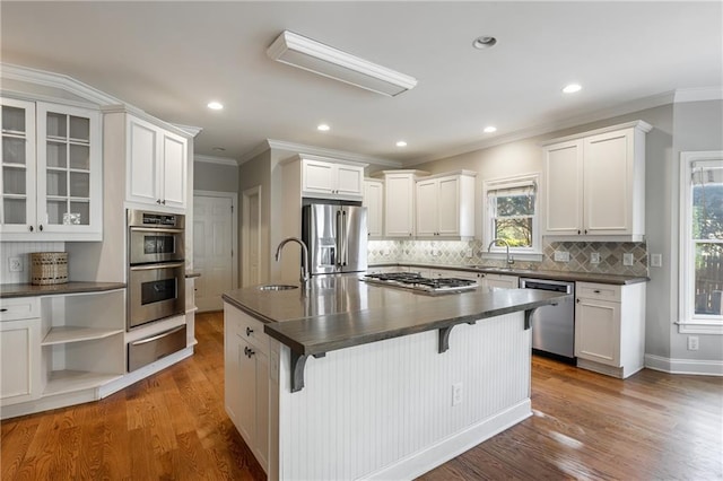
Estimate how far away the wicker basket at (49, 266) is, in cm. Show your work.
Edges: (29, 268), (68, 268)
Physical size ≈ 31.2 cm
Apparent size = 68 − 29 = 39 px
Focal length ≈ 350 px
Depth = focal length × physical size ÷ apparent size = 350 × 31.2 ÷ 39 = 280.0 cm
